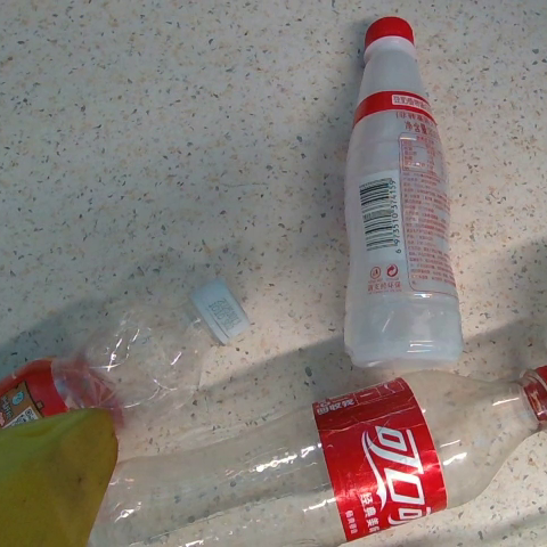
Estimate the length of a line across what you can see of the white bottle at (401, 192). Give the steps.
Physical size ≈ 5.0 cm
Endpoints: (345, 192), (447, 192)
Size in pixels = 447 - 345 = 102 px
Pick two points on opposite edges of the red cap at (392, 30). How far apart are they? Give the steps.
Physical size ≈ 2.6 cm
Endpoints: (366, 33), (410, 29)
Size in pixels = sqrt((410 - 366)^2 + (33 - 29)^2) = 44 px
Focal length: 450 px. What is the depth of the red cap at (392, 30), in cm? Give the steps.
Depth = focal length * physical size / size in pixels = 450 * 2.6 / 44 = 26.6 cm
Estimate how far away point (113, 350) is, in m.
0.236
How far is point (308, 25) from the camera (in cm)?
29.3
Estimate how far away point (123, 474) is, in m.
0.234
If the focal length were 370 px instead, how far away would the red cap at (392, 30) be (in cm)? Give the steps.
Depth = focal length * physical size / size in pixels = 370 * 2.6 / 44 = 21.9 cm
